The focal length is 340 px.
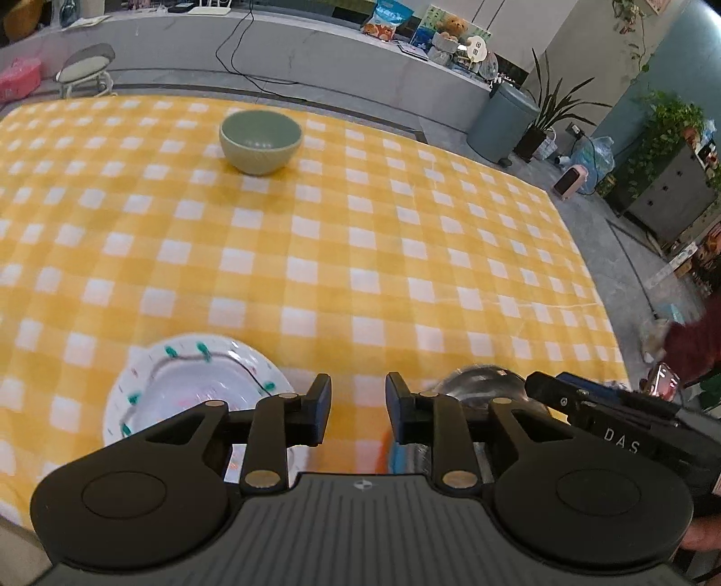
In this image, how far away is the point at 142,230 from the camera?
10.78 inches

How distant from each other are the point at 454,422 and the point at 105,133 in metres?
0.52

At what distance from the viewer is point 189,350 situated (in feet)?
0.72

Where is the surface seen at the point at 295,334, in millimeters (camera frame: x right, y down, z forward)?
(-56, 28, 278)

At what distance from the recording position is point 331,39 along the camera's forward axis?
3.884 ft

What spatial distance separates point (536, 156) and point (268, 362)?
2.28 meters

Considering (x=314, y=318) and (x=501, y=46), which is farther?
(x=501, y=46)

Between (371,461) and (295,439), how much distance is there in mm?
172

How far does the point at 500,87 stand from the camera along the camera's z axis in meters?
1.31

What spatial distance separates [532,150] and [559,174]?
399 mm

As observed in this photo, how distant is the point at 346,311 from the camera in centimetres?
30.6

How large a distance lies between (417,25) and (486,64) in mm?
438

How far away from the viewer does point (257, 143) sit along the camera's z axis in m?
0.37

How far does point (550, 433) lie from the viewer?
0.08 m

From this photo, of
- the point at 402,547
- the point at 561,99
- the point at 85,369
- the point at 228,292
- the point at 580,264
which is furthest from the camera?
the point at 561,99

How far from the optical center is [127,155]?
0.31 meters

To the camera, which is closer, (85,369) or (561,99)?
(85,369)

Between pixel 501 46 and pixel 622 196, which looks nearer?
pixel 501 46

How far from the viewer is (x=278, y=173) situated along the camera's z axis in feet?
1.23

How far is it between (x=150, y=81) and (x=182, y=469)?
5.694ft

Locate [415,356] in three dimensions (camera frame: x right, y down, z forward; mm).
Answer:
(50, 51, 307)

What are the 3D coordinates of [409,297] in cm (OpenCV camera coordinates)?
(4.9, -0.4, 34.1)

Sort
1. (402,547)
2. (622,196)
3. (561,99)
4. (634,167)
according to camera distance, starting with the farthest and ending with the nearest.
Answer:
(622,196) → (634,167) → (561,99) → (402,547)
